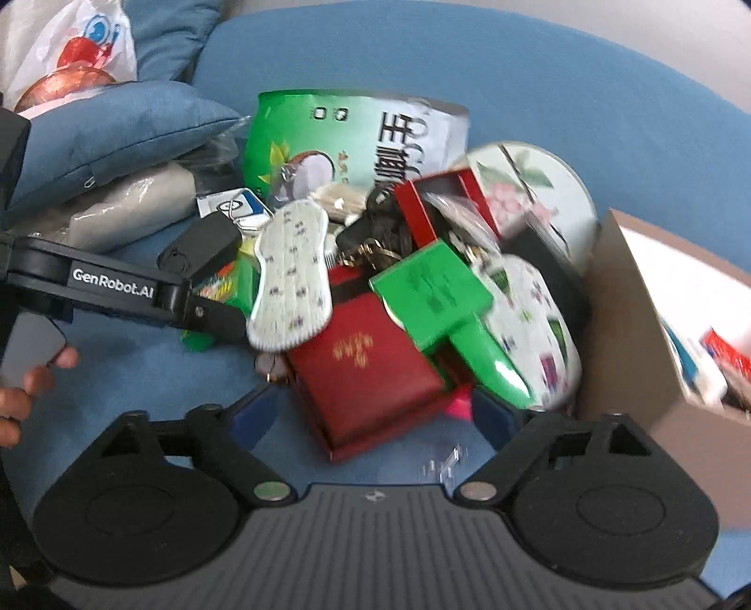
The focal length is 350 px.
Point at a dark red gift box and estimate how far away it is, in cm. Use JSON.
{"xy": [365, 371], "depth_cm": 19.3}
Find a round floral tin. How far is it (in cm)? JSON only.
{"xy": [530, 187], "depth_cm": 35.2}
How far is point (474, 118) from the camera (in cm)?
35.5
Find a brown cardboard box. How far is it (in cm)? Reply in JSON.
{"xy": [628, 328], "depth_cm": 18.9}
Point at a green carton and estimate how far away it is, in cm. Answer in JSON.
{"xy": [432, 291], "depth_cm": 22.6}
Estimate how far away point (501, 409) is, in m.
0.101
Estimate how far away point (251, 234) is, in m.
0.353
